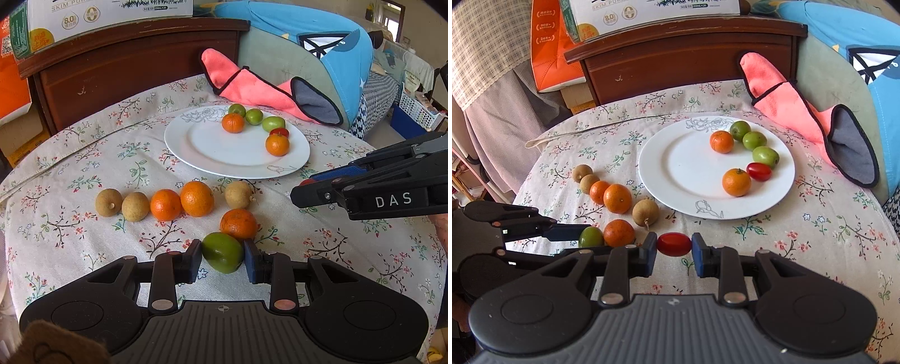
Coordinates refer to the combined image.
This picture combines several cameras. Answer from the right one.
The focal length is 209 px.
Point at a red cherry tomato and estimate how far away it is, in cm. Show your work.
Pixel: (673, 244)
Opposite edges: (674, 232), (674, 257)
Span in the image = 257 - 232 = 25 px
Physical span ≈ 1.6 cm
Distance from the camera = focal length * physical span / span in the image = 209 * 1.6 / 25 = 13.4 cm
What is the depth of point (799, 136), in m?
0.299
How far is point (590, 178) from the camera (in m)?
0.262
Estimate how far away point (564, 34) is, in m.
0.396
